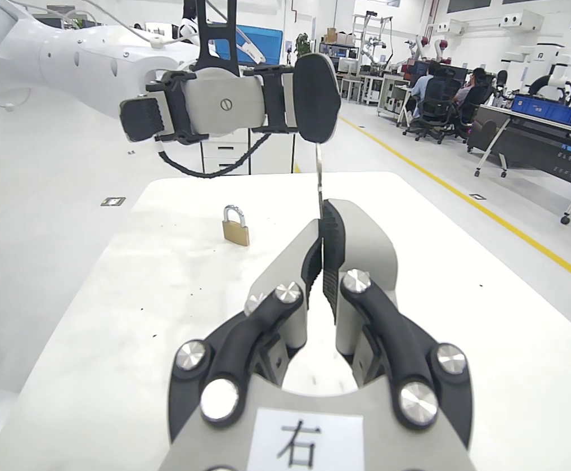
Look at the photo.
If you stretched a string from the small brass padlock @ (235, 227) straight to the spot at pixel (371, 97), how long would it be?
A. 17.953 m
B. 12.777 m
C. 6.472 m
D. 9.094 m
C
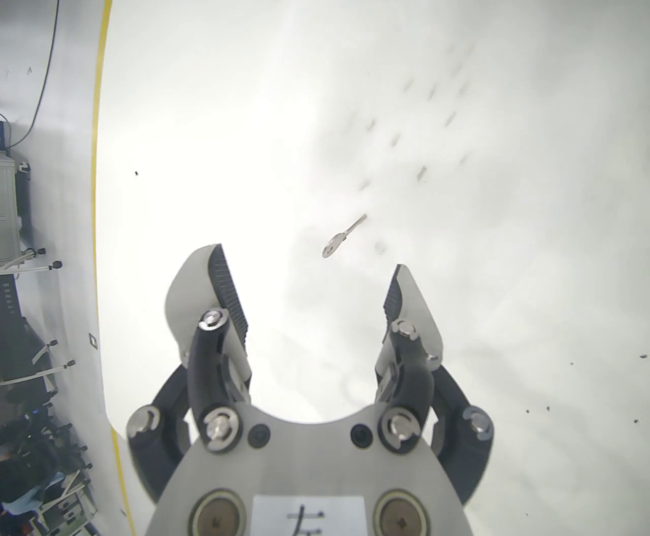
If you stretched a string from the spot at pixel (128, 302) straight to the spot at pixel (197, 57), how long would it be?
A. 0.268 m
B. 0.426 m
A
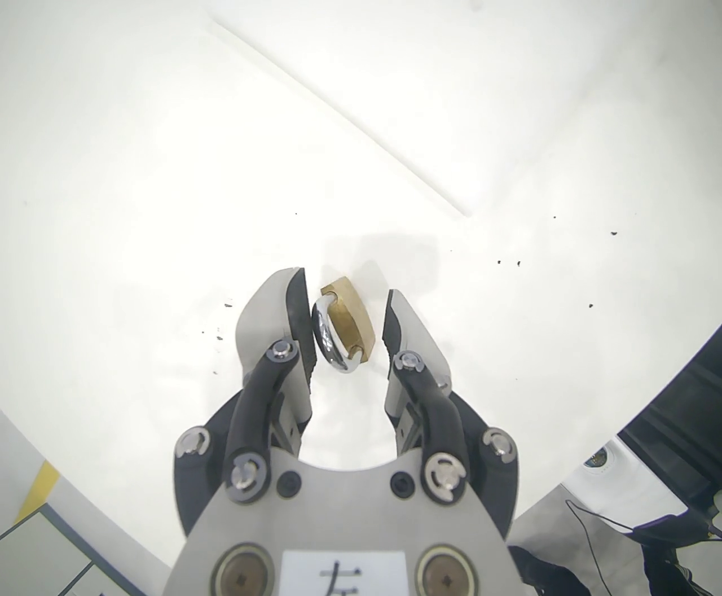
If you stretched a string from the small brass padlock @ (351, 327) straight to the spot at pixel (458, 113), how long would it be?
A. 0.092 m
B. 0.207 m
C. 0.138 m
C
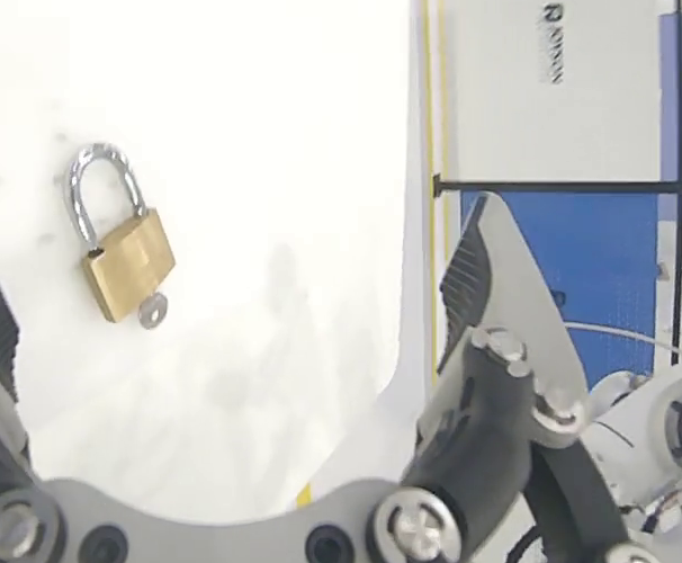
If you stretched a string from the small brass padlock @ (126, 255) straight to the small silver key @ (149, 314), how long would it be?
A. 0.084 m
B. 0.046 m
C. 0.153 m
B
